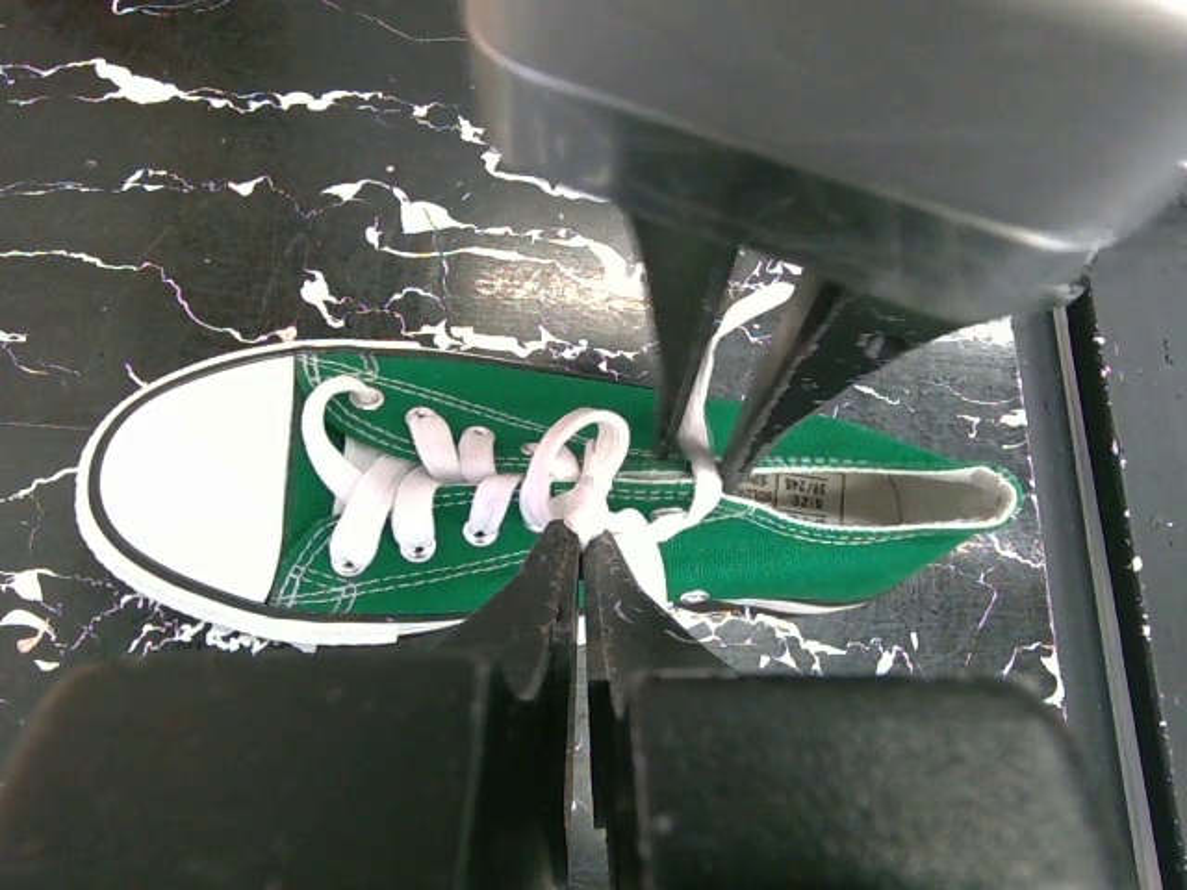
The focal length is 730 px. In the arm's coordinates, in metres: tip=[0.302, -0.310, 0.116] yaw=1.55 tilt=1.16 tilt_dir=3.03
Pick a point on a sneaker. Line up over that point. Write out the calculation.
Sneaker: pixel (466, 512)
Spot straight below the gripper: (586, 545)
Error right in the image ~ -0.024 m
Error up in the image ~ 0.015 m
Image right, in the arm's axes = (cos(yaw), sin(yaw)) = (cos(1.55), sin(1.55)) = (0.021, 1.000)
Image up, in the arm's axes = (-sin(yaw), cos(yaw)) = (-1.000, 0.021)
Move = error right * image right + error up * image up = -0.024 * (0.021, 1.000) + 0.015 * (-1.000, 0.021) = (-0.016, -0.024) m
New position = tip + move = (0.302, -0.310) + (-0.016, -0.024) = (0.286, -0.334) m
Length of the move = sqrt((-0.016)**2 + (-0.024)**2) = 0.029 m
Lined up before moving (within 0.02 m)? 0.029 >= 0.02, so no
